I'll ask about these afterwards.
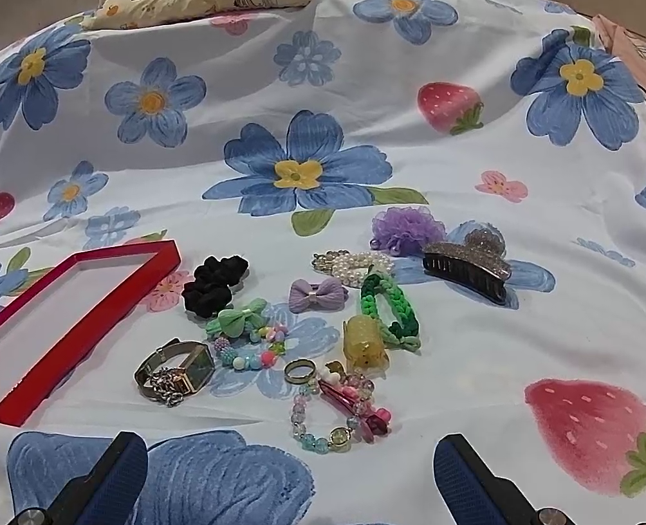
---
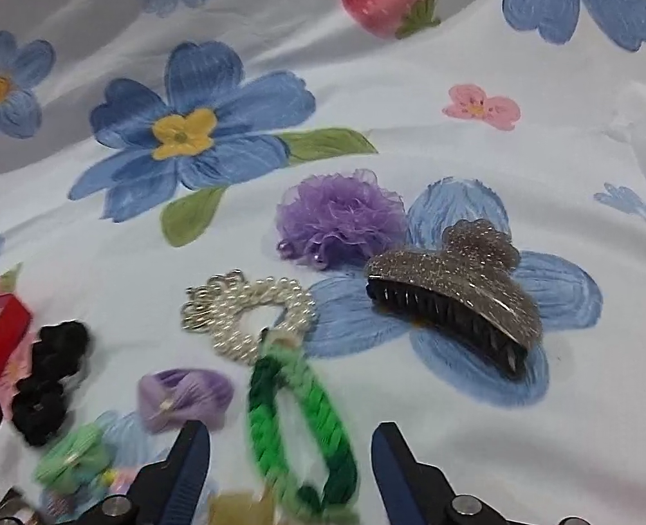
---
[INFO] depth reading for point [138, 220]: 310 millimetres
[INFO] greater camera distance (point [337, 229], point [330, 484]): Point [337, 229]
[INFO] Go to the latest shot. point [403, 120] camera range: 354 millimetres
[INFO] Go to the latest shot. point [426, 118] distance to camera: 353 millimetres
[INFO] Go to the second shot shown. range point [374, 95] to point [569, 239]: 248 millimetres
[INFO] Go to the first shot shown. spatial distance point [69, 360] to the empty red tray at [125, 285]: 102 millimetres
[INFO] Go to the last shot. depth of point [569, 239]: 220 millimetres
